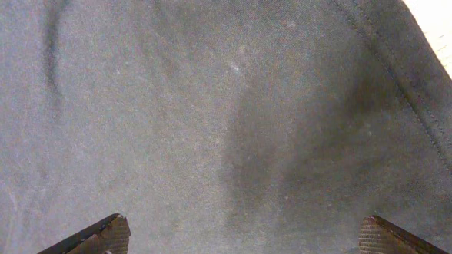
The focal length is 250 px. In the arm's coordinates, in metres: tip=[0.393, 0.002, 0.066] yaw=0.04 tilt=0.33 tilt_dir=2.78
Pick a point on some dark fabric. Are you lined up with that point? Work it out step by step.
Dark fabric: at (248, 122)
Spot straight below the gripper: (279, 159)
Gap right in the picture ≈ -0.021 m
Gap up in the picture ≈ 0.023 m
Picture right, in the arm's axes = (cos(yaw), sin(yaw)) = (cos(0.04), sin(0.04)) = (0.999, 0.040)
Picture up, in the arm's axes = (-sin(yaw), cos(yaw)) = (-0.040, 0.999)
Move = gap right * picture right + gap up * picture up = -0.021 * (0.999, 0.040) + 0.023 * (-0.040, 0.999) = (-0.022, 0.022) m
Target = tip + move = (0.393, 0.002) + (-0.022, 0.022) = (0.371, 0.024) m
Distance to move = sqrt((-0.022)^2 + 0.022^2) = 0.031 m
Lined up (within 0.02 m)? 0.031 >= 0.02, so no
